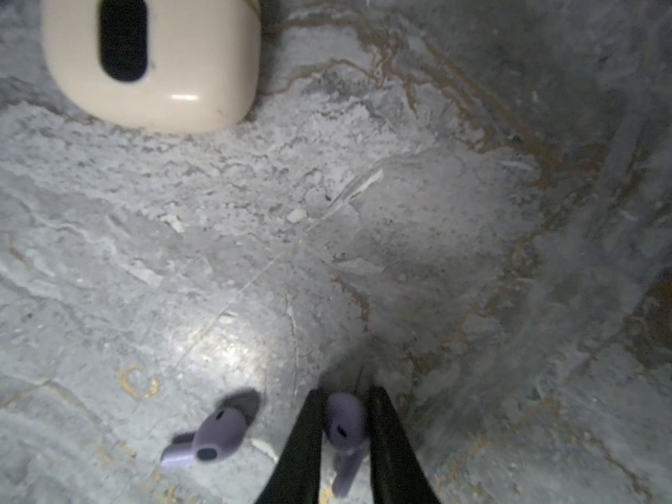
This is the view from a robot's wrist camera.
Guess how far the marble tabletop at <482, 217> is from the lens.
0.089 m
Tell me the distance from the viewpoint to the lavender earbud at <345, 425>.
0.088 m
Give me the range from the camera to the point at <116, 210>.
0.096 m
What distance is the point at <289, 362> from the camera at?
0.098 m
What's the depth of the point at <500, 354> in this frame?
0.093 m
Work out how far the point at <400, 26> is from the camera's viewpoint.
0.084 m
